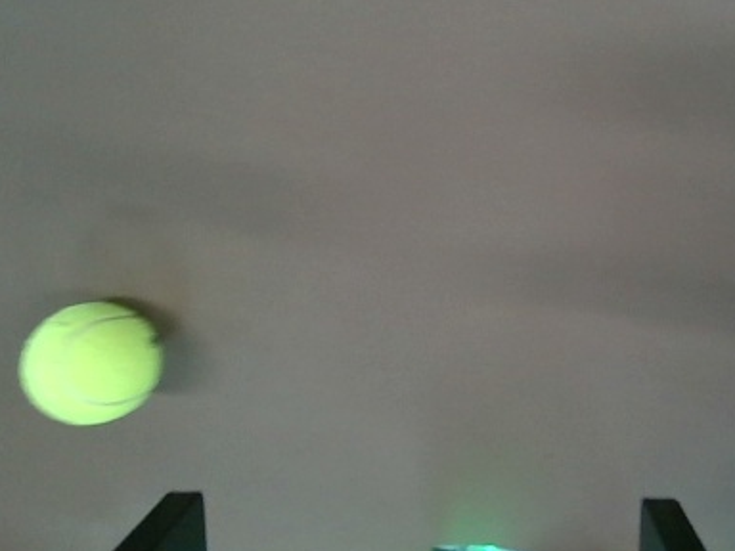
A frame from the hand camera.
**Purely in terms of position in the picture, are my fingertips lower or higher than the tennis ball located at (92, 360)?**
lower

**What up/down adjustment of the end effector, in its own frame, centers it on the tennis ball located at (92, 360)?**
2.3 cm down

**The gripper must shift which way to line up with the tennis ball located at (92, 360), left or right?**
left

